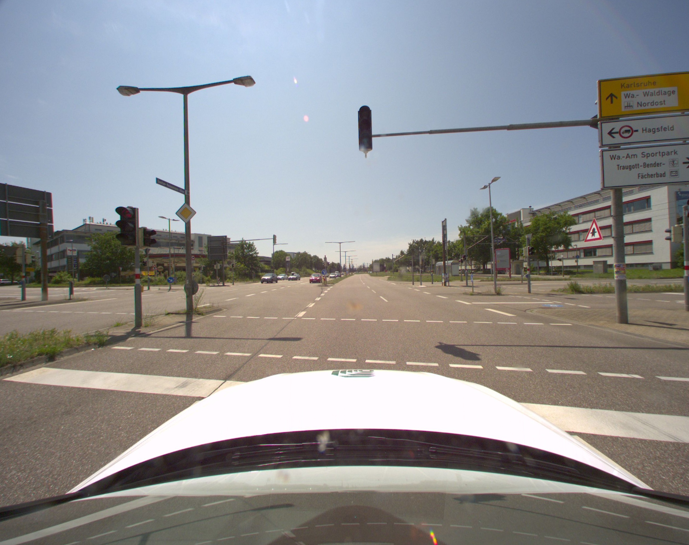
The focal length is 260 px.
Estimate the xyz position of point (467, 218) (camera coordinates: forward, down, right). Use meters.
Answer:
(60.39, -12.46, 29.11)

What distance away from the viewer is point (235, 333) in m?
6.92

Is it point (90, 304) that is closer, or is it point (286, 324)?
point (286, 324)

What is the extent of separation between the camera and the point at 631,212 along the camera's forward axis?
1526 inches

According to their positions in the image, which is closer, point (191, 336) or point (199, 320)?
point (191, 336)

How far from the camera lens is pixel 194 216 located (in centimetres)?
1023

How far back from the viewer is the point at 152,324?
7.96 meters

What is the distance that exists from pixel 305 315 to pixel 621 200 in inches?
2209

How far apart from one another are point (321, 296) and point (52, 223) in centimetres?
1774

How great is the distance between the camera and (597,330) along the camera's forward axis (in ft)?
21.0

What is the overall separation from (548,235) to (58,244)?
379 ft

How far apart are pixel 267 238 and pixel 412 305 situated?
1057 inches

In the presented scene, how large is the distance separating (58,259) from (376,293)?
9641 cm

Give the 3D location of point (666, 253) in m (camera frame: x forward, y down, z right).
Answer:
(34.83, -2.57, 44.45)

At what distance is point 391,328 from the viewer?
22.7 ft

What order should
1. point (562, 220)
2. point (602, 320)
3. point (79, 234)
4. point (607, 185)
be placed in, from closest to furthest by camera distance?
point (607, 185), point (602, 320), point (562, 220), point (79, 234)

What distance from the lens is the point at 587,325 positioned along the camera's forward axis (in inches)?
275

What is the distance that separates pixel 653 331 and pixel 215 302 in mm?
16420

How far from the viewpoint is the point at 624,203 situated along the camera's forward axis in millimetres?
39788

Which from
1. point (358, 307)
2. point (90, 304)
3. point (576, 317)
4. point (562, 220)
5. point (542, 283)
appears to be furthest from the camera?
point (562, 220)

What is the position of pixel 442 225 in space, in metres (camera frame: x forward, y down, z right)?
(25.90, -4.62, 9.87)

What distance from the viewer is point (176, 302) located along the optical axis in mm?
14200

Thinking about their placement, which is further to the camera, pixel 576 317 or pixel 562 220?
pixel 562 220
